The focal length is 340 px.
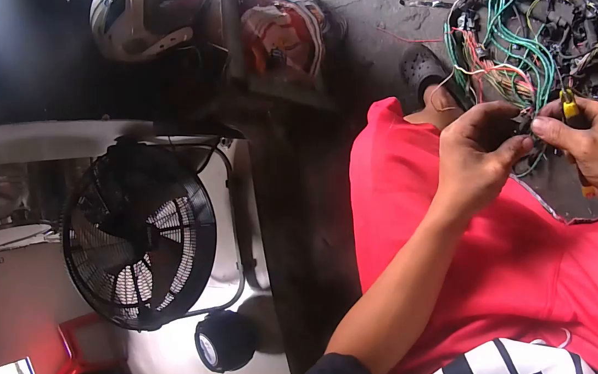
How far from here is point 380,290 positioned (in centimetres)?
32.2

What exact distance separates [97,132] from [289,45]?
62.2cm

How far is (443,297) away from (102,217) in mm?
1064

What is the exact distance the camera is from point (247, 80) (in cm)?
69.4

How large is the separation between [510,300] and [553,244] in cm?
8.6

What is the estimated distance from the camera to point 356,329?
0.321 meters

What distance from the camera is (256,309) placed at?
1.139m

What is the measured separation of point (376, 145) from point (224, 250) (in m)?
0.909

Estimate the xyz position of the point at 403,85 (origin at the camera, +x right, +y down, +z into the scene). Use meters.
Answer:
(0.277, -0.283, 0.869)

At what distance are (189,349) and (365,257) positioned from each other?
136.9 centimetres

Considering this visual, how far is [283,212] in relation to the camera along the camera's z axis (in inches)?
43.25

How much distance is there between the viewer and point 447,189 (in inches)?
11.70

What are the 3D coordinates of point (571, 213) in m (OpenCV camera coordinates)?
(0.655, 0.047, 0.626)

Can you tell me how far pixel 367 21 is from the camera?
94.6cm

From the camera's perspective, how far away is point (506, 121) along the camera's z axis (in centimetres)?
27.9

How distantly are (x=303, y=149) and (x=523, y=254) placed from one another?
0.823 m

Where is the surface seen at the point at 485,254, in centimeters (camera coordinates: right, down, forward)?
(20.1, 7.1, 32.3)

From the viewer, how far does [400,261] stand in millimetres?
321
